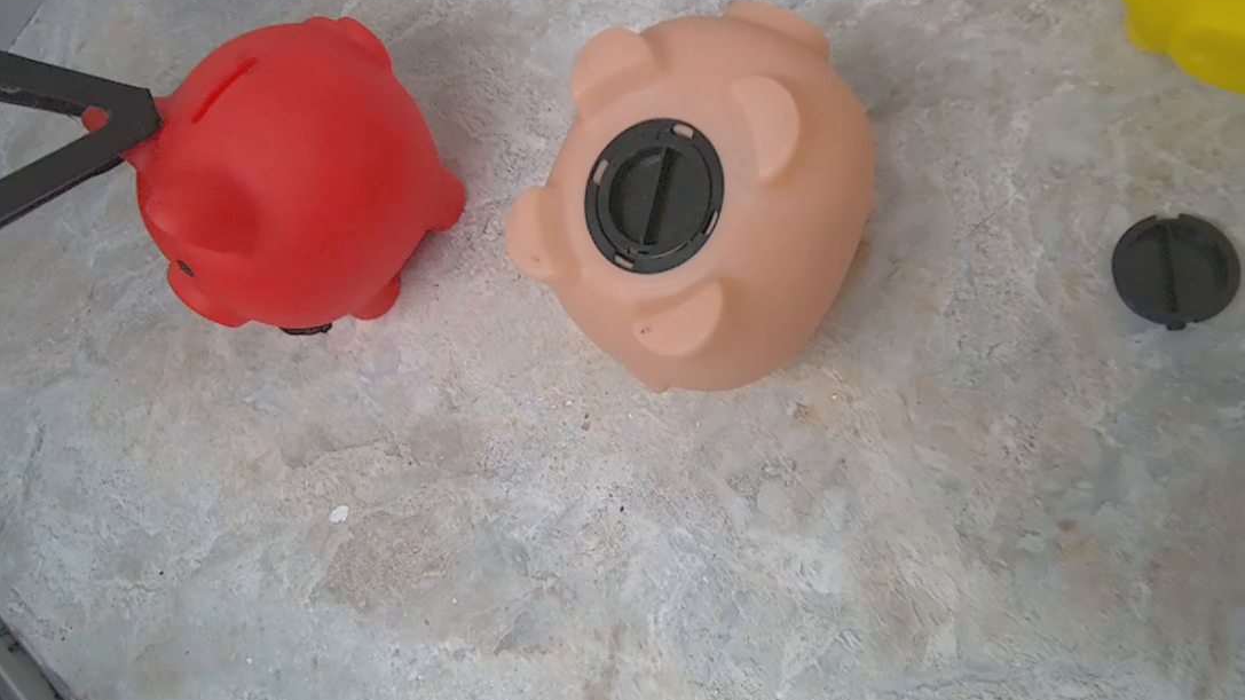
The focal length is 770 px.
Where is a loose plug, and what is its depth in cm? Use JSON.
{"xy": [1177, 272], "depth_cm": 26.2}
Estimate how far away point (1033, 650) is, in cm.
24.7
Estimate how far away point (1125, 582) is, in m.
0.245
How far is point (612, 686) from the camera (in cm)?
28.0
